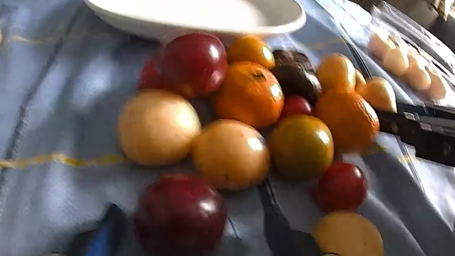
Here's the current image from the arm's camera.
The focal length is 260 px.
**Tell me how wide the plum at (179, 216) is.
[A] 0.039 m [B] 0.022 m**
[A] 0.039 m

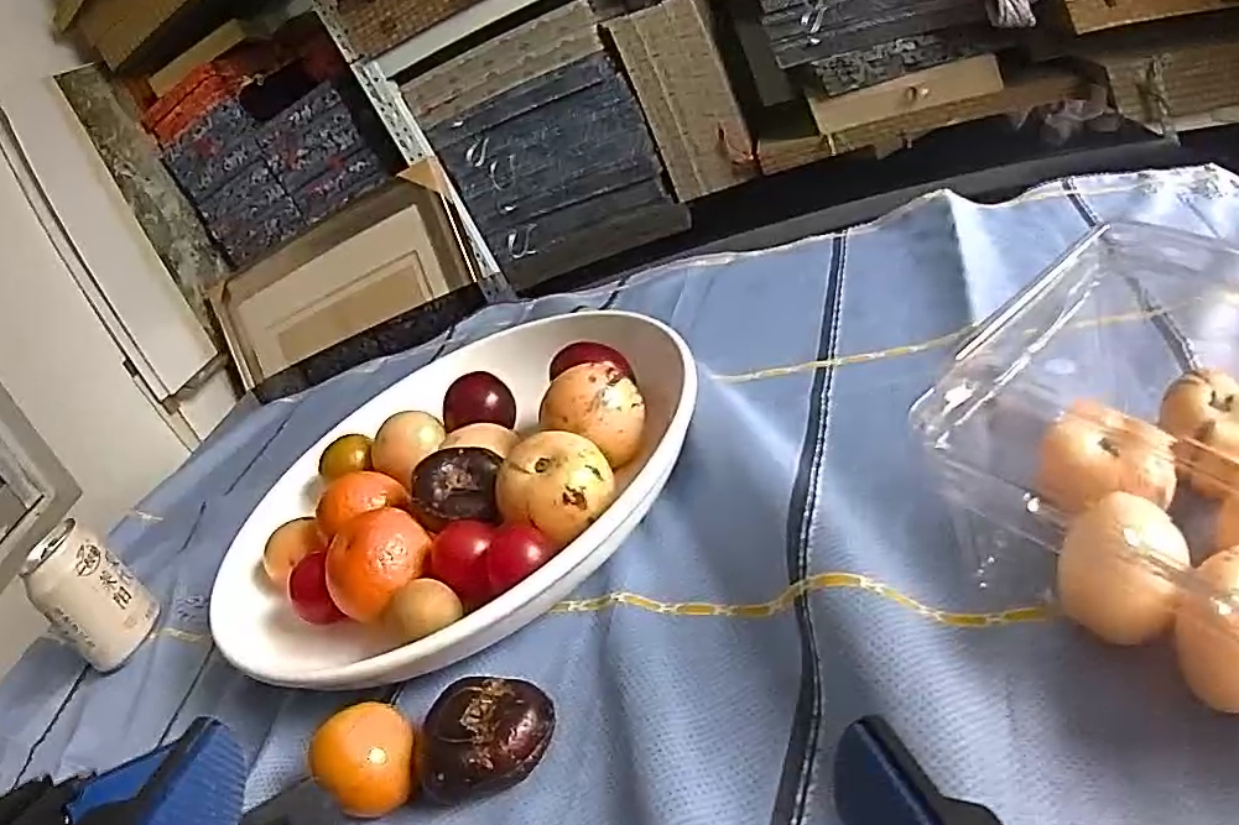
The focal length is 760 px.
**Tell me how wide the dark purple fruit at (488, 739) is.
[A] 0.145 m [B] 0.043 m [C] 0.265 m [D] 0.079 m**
[B] 0.043 m

